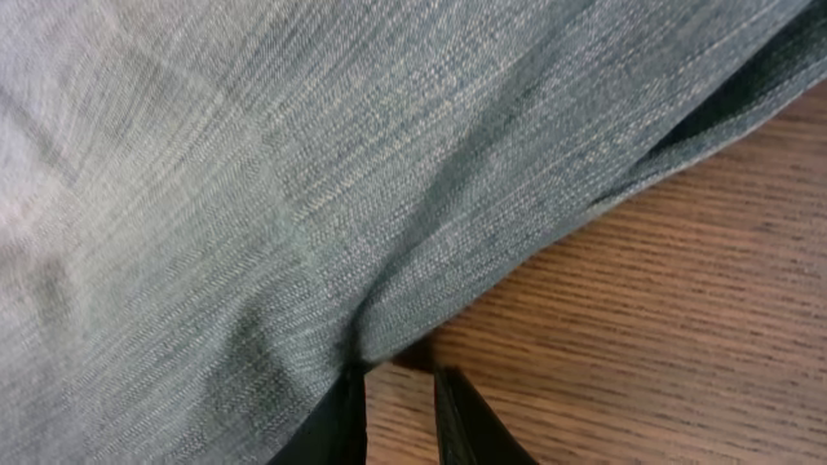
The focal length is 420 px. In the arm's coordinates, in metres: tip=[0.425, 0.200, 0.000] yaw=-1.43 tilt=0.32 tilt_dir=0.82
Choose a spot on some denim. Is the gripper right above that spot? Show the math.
Denim: pixel (291, 165)
Spot straight below the gripper: (416, 364)
Error right in the image ≈ -0.034 m
Error up in the image ≈ 0.048 m
Image right, in the arm's axes = (cos(yaw), sin(yaw)) = (cos(-1.43), sin(-1.43)) = (0.140, -0.990)
Image up, in the arm's axes = (-sin(yaw), cos(yaw)) = (0.990, 0.140)
Move = error right × image right + error up × image up = -0.034 × (0.140, -0.990) + 0.048 × (0.990, 0.140) = (0.043, 0.040) m
New position = tip + move = (0.425, 0.200) + (0.043, 0.040) = (0.468, 0.240) m
Length of the move = √(0.043² + 0.040²) = 0.059 m
Lined up (within 0.02 m)? 0.059 ≥ 0.02, so no
